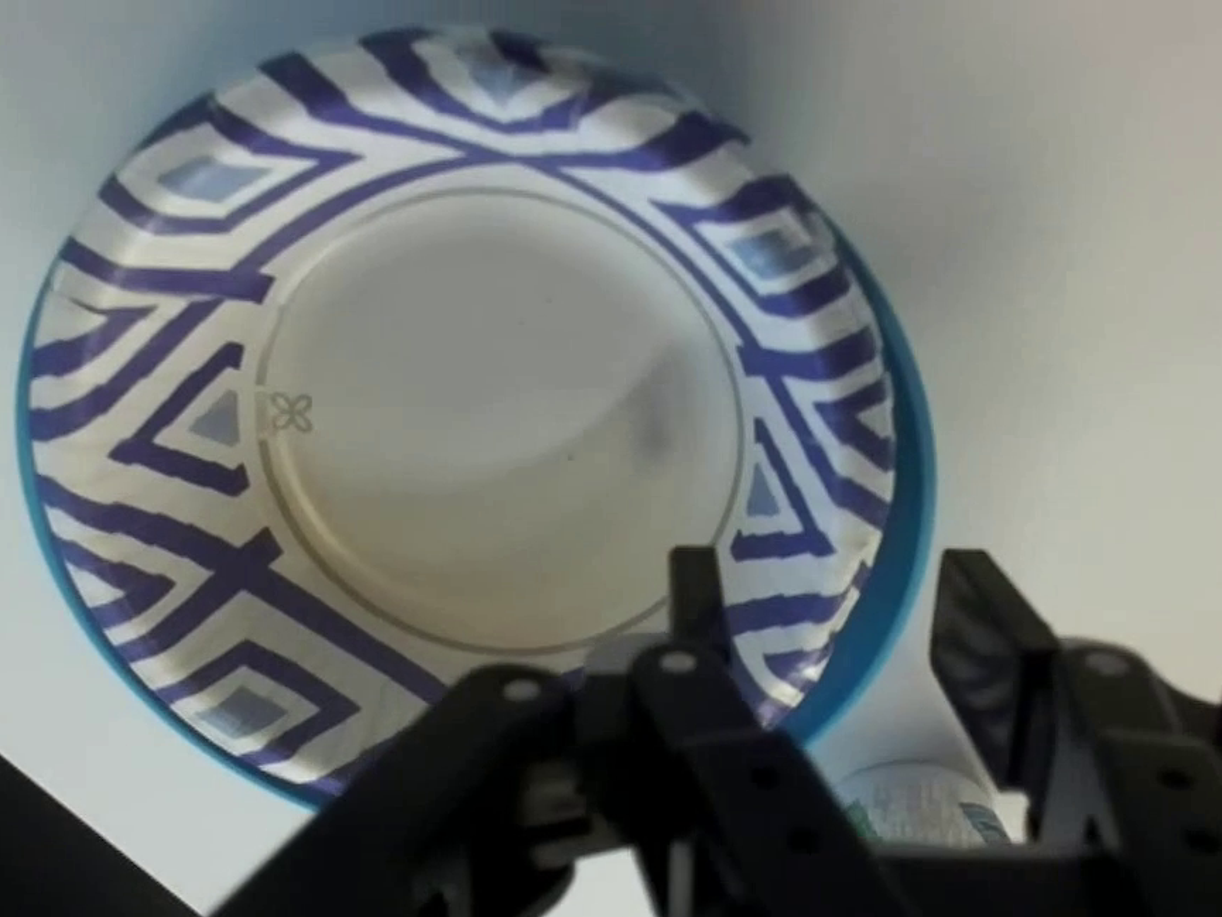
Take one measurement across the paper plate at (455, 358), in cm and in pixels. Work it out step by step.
Actual span ≈ 14.9 cm
Edges: (25, 471), (876, 328)
Apparent span = √((876 - 25)² + (471 - 328)²) = 863 px
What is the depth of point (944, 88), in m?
0.220
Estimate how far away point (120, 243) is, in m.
0.163
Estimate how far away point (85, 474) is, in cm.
18.2
